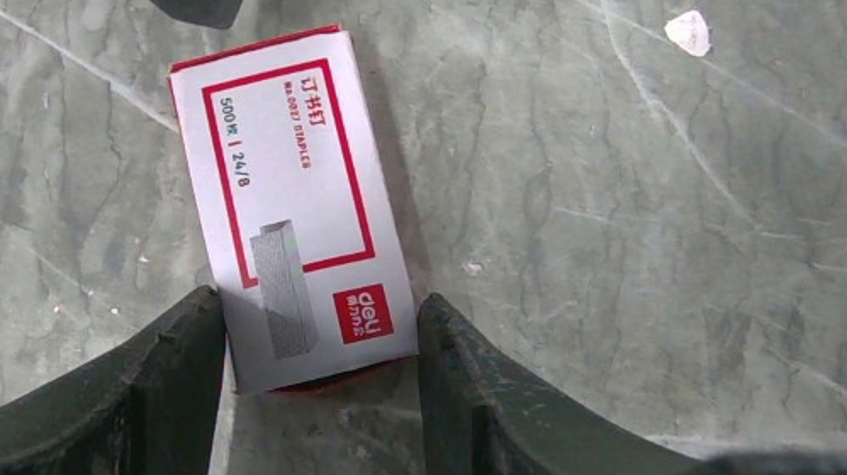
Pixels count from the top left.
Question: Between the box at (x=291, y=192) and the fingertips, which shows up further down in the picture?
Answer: The fingertips are further down in the picture.

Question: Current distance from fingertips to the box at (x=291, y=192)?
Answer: The gap is 2.4 centimeters.

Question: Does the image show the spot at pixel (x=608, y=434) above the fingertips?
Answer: No.

